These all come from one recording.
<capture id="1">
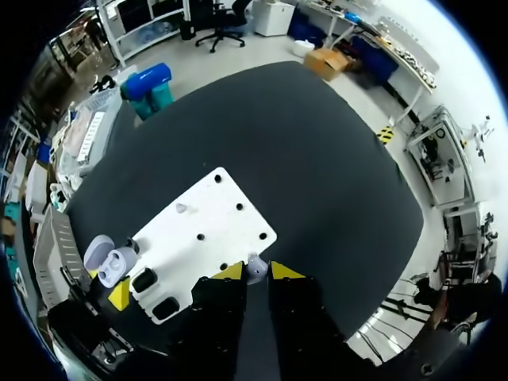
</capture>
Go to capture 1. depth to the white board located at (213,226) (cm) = 26.4
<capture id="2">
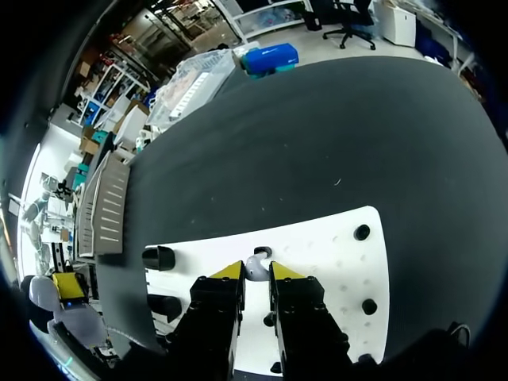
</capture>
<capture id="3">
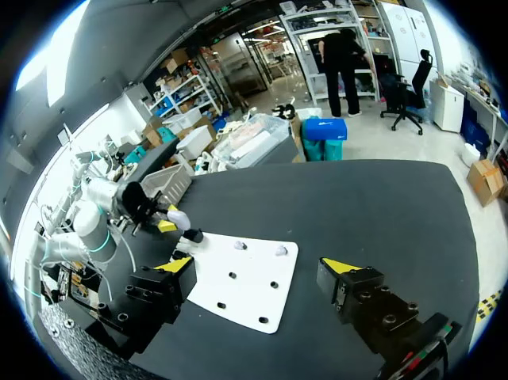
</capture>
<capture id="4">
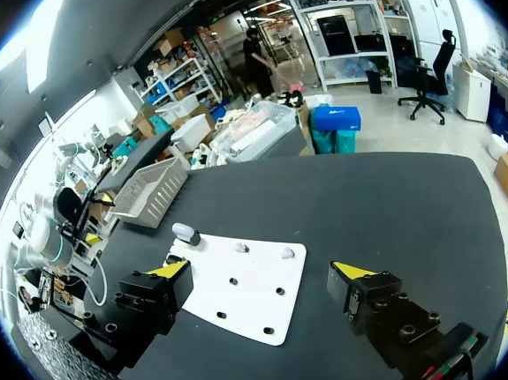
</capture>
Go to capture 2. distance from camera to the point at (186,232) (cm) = 19.3
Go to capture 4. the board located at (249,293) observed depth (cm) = 25.0
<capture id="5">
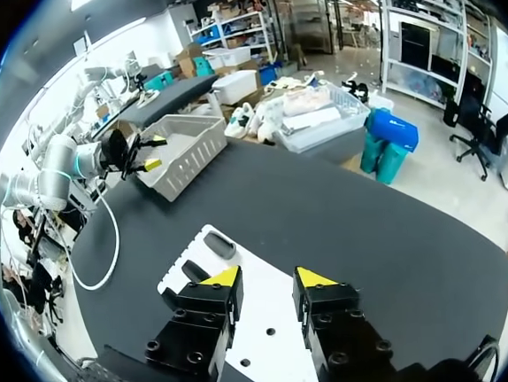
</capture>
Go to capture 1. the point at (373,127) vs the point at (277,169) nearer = point at (277,169)
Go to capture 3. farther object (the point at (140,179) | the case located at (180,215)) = point at (140,179)
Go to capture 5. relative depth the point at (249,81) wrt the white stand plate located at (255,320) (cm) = 134.9
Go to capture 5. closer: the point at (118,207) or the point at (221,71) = point at (118,207)
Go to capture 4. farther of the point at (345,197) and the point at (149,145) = point at (149,145)
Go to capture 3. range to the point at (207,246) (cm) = 34.9
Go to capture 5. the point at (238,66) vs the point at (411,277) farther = point at (238,66)
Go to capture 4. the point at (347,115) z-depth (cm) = 106.5
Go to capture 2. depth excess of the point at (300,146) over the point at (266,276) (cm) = 5.5
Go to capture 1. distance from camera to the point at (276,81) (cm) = 35.8
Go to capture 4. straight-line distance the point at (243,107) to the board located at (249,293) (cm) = 386.3
